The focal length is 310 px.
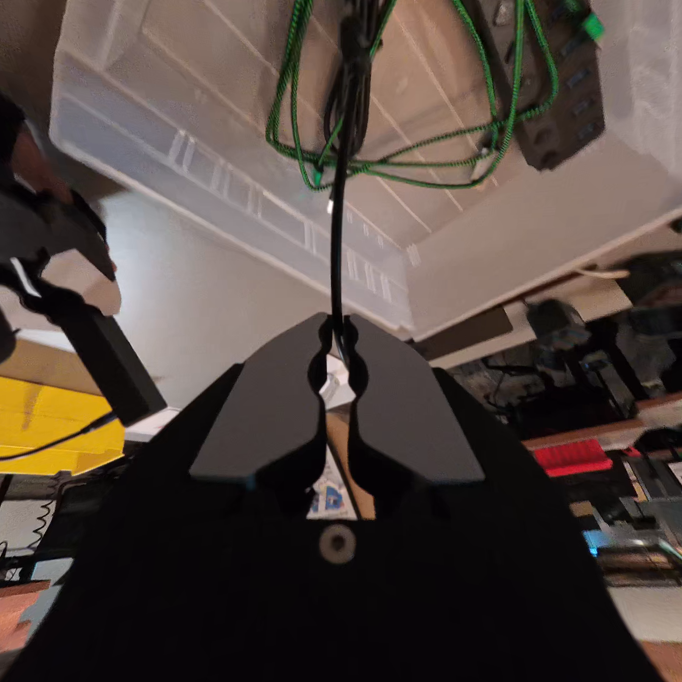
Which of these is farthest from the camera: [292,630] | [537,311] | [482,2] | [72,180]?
[537,311]

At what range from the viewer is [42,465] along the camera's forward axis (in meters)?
0.604

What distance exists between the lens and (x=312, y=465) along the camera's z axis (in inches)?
2.87

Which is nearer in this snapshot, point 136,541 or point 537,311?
point 136,541

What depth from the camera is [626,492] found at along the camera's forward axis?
6.636 ft

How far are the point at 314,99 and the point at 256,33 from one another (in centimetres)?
4.6

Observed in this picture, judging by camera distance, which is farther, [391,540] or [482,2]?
[482,2]

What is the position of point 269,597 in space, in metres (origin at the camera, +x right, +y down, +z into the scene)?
(-0.010, 0.037, 0.045)

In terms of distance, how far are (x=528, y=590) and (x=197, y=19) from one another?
268mm

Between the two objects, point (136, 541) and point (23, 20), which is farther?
point (23, 20)

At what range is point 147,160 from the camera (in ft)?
0.481

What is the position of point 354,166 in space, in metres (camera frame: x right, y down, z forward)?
(0.010, -0.137, 0.234)

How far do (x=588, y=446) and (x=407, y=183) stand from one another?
63.23 inches

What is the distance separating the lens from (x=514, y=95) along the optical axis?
18.0 centimetres

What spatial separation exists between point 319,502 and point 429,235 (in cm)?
36.5

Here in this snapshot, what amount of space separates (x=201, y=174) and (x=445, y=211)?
223 mm

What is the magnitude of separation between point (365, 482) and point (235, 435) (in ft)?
0.111

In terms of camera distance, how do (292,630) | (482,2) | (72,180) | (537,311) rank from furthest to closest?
(537,311), (72,180), (482,2), (292,630)

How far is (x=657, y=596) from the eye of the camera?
4842 mm

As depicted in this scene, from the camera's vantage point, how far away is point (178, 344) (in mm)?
450

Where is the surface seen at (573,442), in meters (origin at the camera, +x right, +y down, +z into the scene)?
(1.039, 0.453, 1.385)

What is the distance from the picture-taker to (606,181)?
8.62 inches

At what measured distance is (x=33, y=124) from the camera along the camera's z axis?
19.9cm
